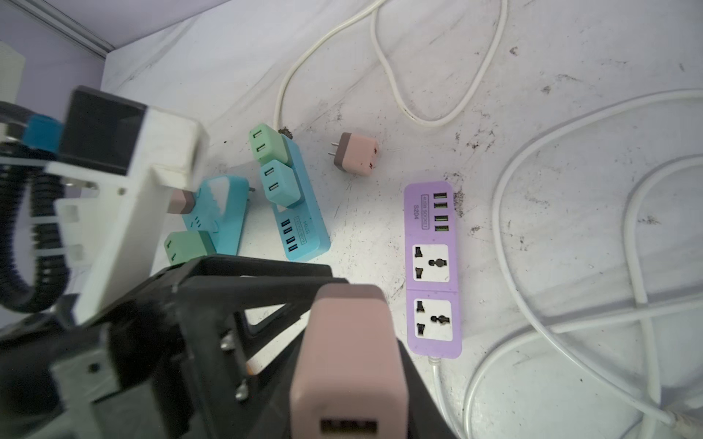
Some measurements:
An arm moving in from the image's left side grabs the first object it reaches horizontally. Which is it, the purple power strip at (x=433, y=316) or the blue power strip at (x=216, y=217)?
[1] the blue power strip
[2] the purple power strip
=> 1
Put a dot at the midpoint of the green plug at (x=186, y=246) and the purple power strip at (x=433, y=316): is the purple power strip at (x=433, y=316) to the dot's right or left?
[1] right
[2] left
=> 1
